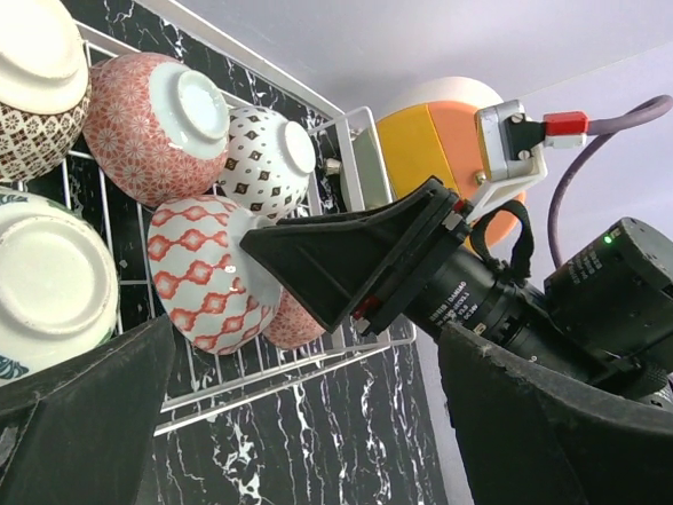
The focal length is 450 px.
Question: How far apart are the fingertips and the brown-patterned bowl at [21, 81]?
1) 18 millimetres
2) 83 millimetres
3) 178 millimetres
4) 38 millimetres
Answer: 3

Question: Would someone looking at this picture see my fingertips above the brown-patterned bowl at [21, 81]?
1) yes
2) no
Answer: 2

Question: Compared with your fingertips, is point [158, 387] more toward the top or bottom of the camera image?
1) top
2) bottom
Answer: 2

